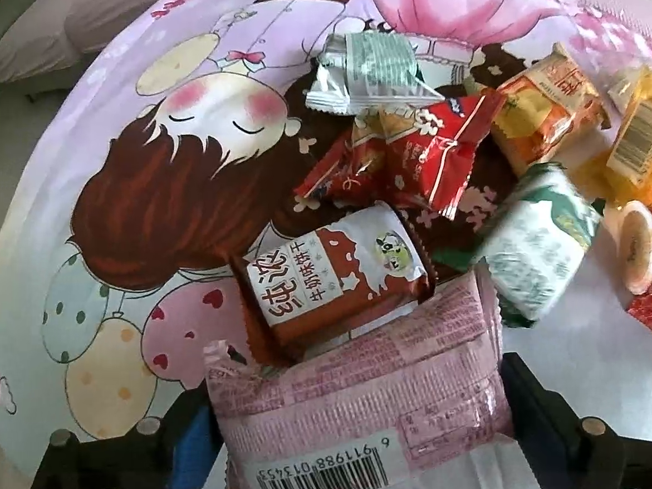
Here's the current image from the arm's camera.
Q: If the pink packet at [364, 394] and the green biscuit pack were packed in a box in reverse order from how the photo shows them, which side would the green biscuit pack be on, left or right?
A: left
Q: When rendering a z-buffer whose values increase with distance from the camera, which has the smaller value, the brown milk-biscuit packet at [331, 279] or the pink packet at [364, 394]?
A: the pink packet
Q: Taking x to grow rightward, would the offset dx = x_object - x_centre for the green biscuit pack be negative or positive?
A: positive
Q: Scanning the photo from top to bottom, which of the pink packet at [364, 394] or the green biscuit pack would you reach last?
A: the pink packet
Q: After exchanging the positions of the pink packet at [364, 394] and the brown milk-biscuit packet at [331, 279], would the camera see the brown milk-biscuit packet at [331, 279] as the more distant of the two?
A: no
